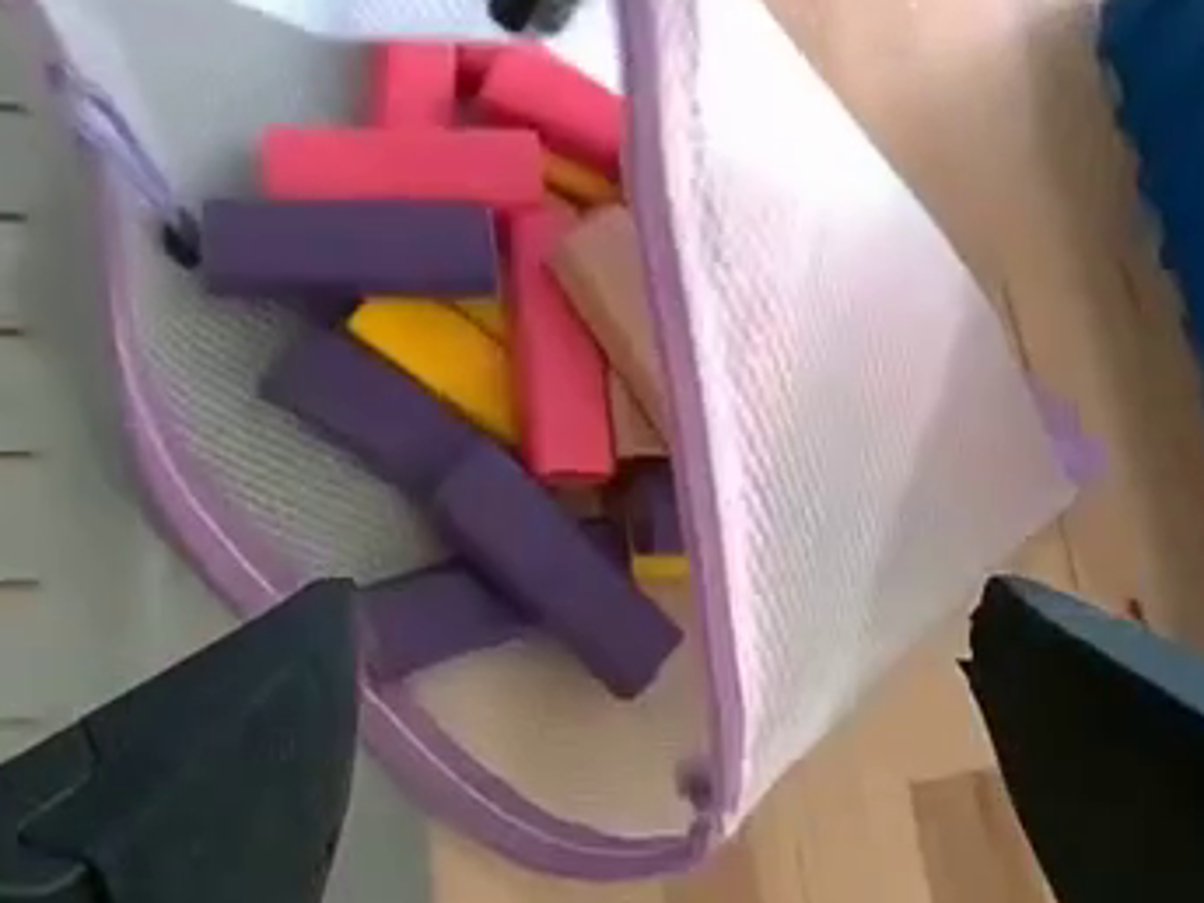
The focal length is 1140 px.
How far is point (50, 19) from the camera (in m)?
0.236
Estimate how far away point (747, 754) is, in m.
0.218
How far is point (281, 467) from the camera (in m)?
0.300
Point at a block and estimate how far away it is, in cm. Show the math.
Pixel: (460, 393)
Edge pixels: (372, 300), (511, 399)
Size in pixels = √((511 − 372)² + (399 − 300)²) = 171 px
True size ≈ 4.5 cm
Depth = focal length × true size ÷ size in pixels = 1140 × 4.5 ÷ 171 = 30.0 cm
